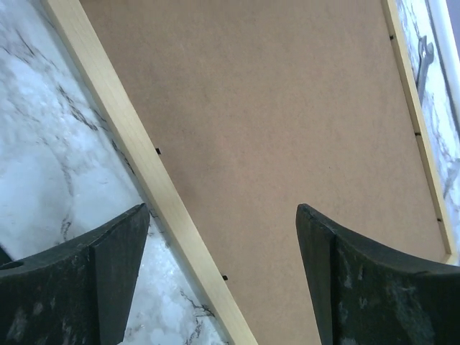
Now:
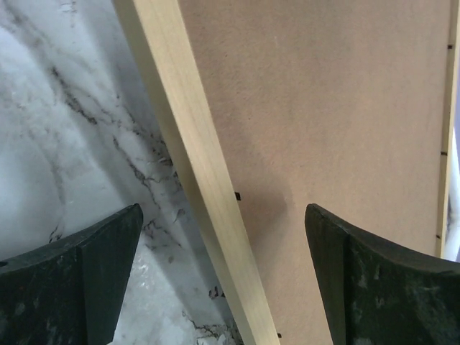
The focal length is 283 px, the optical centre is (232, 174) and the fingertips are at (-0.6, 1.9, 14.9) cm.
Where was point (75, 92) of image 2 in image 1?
[78, 105]
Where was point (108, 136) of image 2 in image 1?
[107, 140]
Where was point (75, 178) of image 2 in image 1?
[81, 175]
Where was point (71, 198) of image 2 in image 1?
[78, 191]
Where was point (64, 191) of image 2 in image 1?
[72, 186]
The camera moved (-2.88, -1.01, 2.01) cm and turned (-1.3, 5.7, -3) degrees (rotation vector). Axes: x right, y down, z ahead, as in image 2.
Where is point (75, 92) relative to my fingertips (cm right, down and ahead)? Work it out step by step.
Same point in image 1: (78, 105)
Lens distortion: small
Without the rotation = (78, 105) rotated by (1.3, -5.7, 3) degrees = (43, 84)
Parallax in x = 43 - 75 = -32 px
Pixels from centre = 43 - 232 = -189 px
Depth = (focal length * move right - pixels from centre * move ahead) / parallax = (283 * (-2.88) - (-189) * 2.01) / (-32) = (-815.04 - (-379.89)) / (-32) = -435.15 / (-32) = 13.6 cm
Right of the camera = (x - centre x) * depth / focal length = (75 - 232) * 13.6 / 283 = -7.5 cm
Down from the camera = (y - centre y) * depth / focal length = (92 - 174) * 13.6 / 283 = -3.9 cm
From the fingertips = (right, down, depth) - fingertips = (-7.5, -3.9, 13.6) - (-0.6, 1.9, 14.9) = (-6.9, -5.8, -1.3) cm
Between the fingers? no
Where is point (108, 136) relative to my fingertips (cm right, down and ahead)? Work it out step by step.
Same point in image 1: (107, 140)
Lens distortion: small
Without the rotation = (107, 140) rotated by (1.3, -5.7, 3) degrees = (73, 124)
Parallax in x = 73 - 108 = -35 px
Pixels from centre = 73 - 232 = -159 px
Depth = (focal length * move right - pixels from centre * move ahead) / parallax = (283 * (-2.88) - (-159) * 2.01) / (-35) = (-815.04 - (-319.59)) / (-35) = -495.45 / (-35) = 14.2 cm
Right of the camera = (x - centre x) * depth / focal length = (108 - 232) * 14.2 / 283 = -6.2 cm
Down from the camera = (y - centre y) * depth / focal length = (136 - 174) * 14.2 / 283 = -1.9 cm
From the fingertips = (right, down, depth) - fingertips = (-6.2, -1.9, 14.2) - (-0.6, 1.9, 14.9) = (-5.6, -3.8, -0.7) cm
Between the fingers? no
